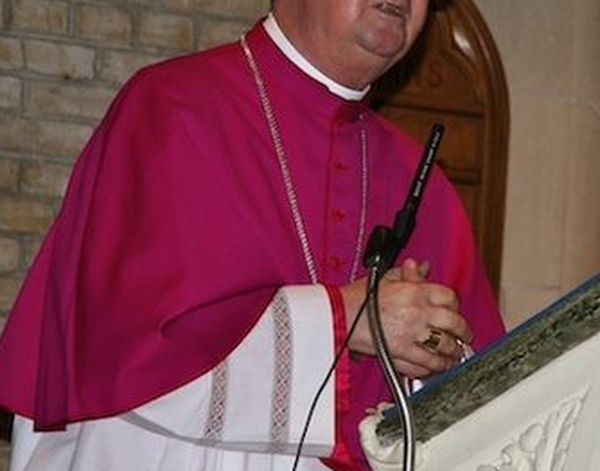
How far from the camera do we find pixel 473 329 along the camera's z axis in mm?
7674

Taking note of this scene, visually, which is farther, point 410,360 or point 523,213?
point 523,213

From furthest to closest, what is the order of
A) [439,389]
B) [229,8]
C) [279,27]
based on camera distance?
1. [229,8]
2. [279,27]
3. [439,389]

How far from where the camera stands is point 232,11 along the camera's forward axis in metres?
12.5

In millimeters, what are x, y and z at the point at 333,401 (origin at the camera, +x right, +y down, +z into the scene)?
(54, 268, 6404)

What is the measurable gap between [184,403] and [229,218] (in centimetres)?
69

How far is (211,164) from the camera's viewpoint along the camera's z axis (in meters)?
7.29

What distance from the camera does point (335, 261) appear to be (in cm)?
740

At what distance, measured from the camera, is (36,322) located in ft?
23.0

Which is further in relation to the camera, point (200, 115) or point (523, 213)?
point (523, 213)

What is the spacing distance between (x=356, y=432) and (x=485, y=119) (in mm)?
6104

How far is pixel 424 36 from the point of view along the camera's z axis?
12.9 meters

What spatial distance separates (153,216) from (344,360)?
708 millimetres

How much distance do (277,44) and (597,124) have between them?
5275mm

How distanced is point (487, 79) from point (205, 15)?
994 millimetres

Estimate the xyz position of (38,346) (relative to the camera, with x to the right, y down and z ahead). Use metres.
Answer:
(-0.46, 0.19, 6.91)

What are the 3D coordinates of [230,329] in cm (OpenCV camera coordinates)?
(-11, 16, 655)

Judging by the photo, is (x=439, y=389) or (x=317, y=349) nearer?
(x=439, y=389)

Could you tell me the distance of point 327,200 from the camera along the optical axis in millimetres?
7619

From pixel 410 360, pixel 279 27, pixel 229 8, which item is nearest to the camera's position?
pixel 410 360

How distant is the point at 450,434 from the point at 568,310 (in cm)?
34

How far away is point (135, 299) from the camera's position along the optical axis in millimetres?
6696

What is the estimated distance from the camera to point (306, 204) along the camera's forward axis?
7.54 meters
